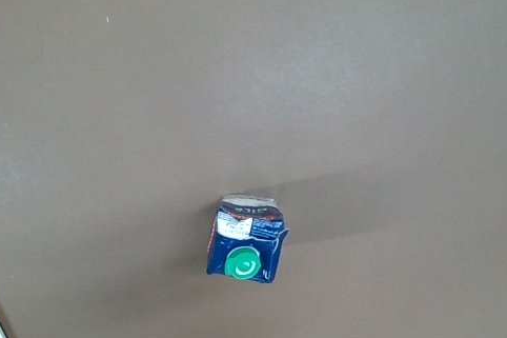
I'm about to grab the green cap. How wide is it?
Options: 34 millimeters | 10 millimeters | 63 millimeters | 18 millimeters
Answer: 34 millimeters
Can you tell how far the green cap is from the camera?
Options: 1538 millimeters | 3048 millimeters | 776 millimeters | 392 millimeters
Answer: 392 millimeters
